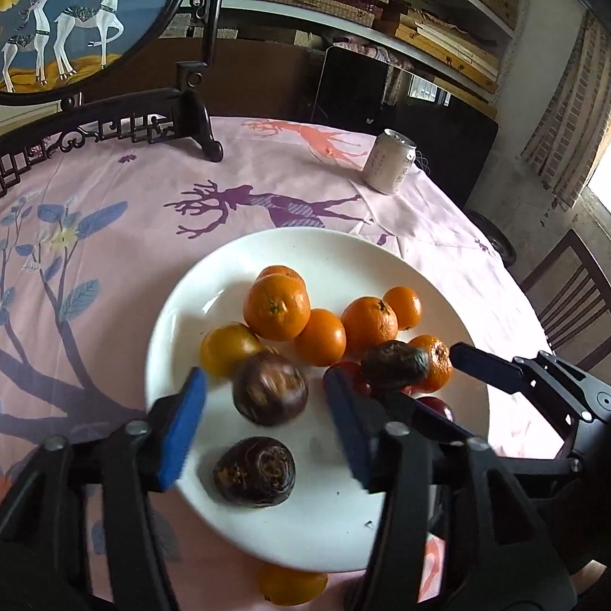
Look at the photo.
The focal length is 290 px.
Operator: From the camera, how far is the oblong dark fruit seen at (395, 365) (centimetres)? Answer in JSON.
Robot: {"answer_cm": 15.2}
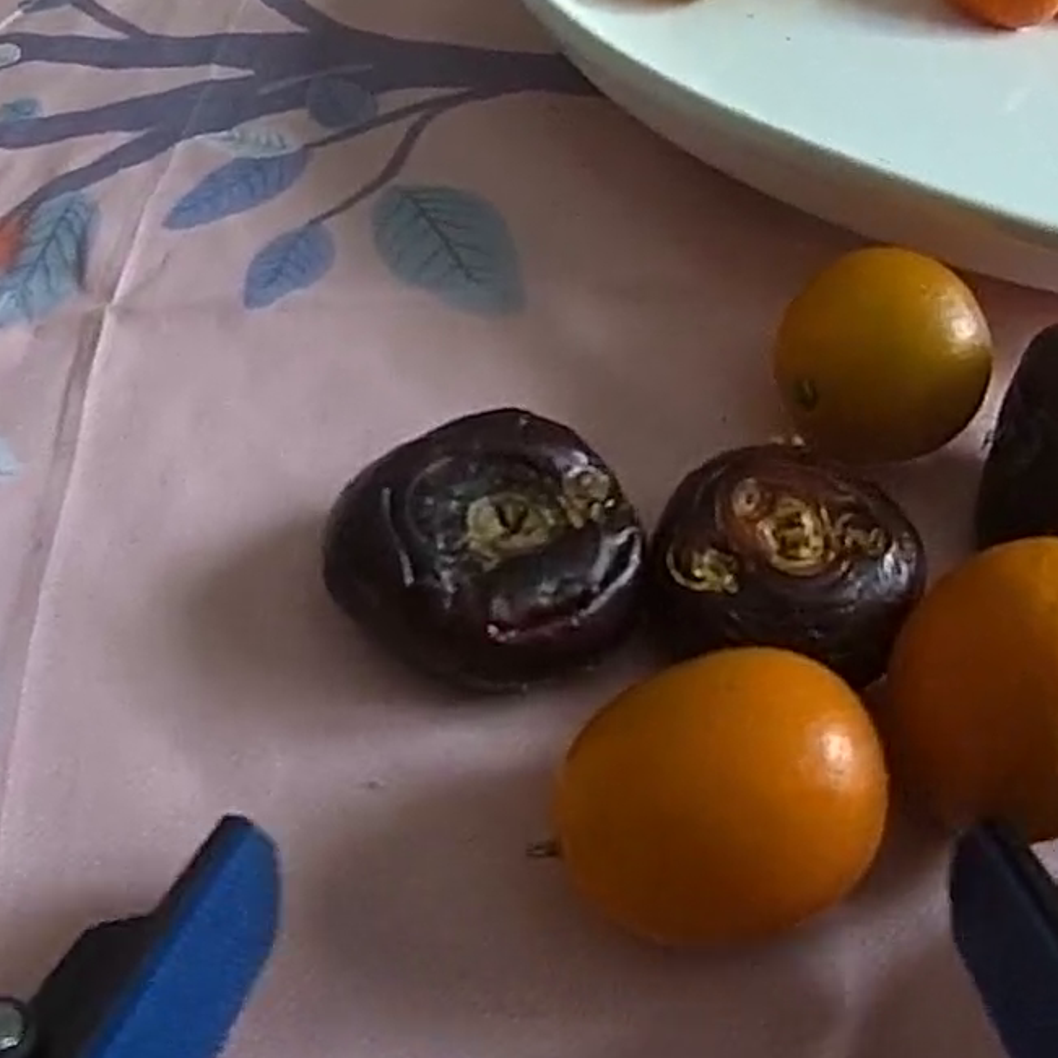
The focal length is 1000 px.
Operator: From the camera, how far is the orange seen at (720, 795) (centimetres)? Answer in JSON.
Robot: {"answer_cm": 10.7}
